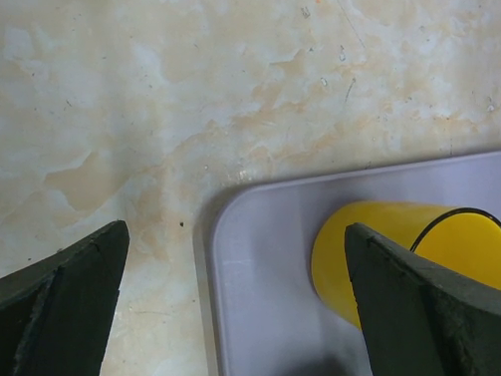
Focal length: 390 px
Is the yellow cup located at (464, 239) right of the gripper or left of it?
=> right
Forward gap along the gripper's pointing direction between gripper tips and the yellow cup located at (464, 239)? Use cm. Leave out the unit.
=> 4.1
